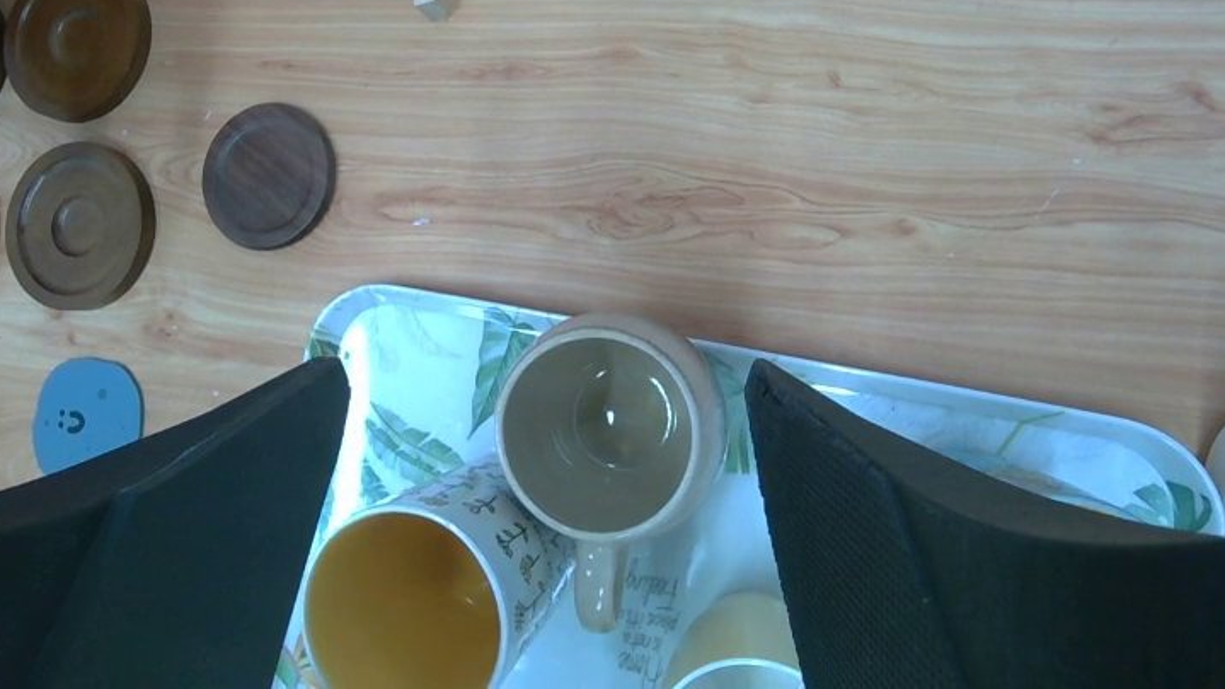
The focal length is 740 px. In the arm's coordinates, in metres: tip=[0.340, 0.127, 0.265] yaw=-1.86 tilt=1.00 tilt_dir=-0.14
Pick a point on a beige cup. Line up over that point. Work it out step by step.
Beige cup: at (612, 406)
Where the gripper would land: (661, 365)
Error right in the picture: about -0.026 m
Error up in the picture: about -0.021 m
Picture right, in the arm's axes = (cos(yaw), sin(yaw)) = (cos(-1.86), sin(-1.86)) = (-0.285, -0.958)
Picture up, in the arm's axes = (-sin(yaw), cos(yaw)) = (0.958, -0.285)
Move = error right * picture right + error up * picture up = -0.026 * (-0.285, -0.958) + (-0.021) * (0.958, -0.285) = (-0.013, 0.031) m
New position = tip + move = (0.340, 0.127) + (-0.013, 0.031) = (0.327, 0.158) m
Distance to move = sqrt((-0.013)^2 + 0.031^2) = 0.034 m
Lined up to begin with (within 0.02 m)? 0.034 >= 0.02, so no
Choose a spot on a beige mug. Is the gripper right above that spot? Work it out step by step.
Beige mug: at (440, 570)
Where the gripper would land: (661, 365)
Error right in the picture: about -0.098 m
Error up in the picture: about -0.093 m
Picture right, in the arm's axes = (cos(yaw), sin(yaw)) = (cos(-1.86), sin(-1.86)) = (-0.285, -0.958)
Picture up, in the arm's axes = (-sin(yaw), cos(yaw)) = (0.958, -0.285)
Move = error right * picture right + error up * picture up = -0.098 * (-0.285, -0.958) + (-0.093) * (0.958, -0.285) = (-0.061, 0.120) m
New position = tip + move = (0.340, 0.127) + (-0.061, 0.120) = (0.279, 0.247) m
Distance to move = sqrt((-0.061)^2 + 0.120^2) = 0.135 m
Lined up (within 0.02 m)? 0.135 >= 0.02, so no
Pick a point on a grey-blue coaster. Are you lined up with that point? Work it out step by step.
Grey-blue coaster: at (89, 399)
Where the gripper would land: (661, 365)
Error right in the picture: about -0.371 m
Error up in the picture: about -0.023 m
Picture right, in the arm's axes = (cos(yaw), sin(yaw)) = (cos(-1.86), sin(-1.86)) = (-0.285, -0.958)
Picture up, in the arm's axes = (-sin(yaw), cos(yaw)) = (0.958, -0.285)
Move = error right * picture right + error up * picture up = -0.371 * (-0.285, -0.958) + (-0.023) * (0.958, -0.285) = (0.084, 0.362) m
New position = tip + move = (0.340, 0.127) + (0.084, 0.362) = (0.424, 0.489) m
Distance to move = sqrt(0.084^2 + 0.362^2) = 0.372 m
Lined up (within 0.02 m)? 0.372 >= 0.02, so no
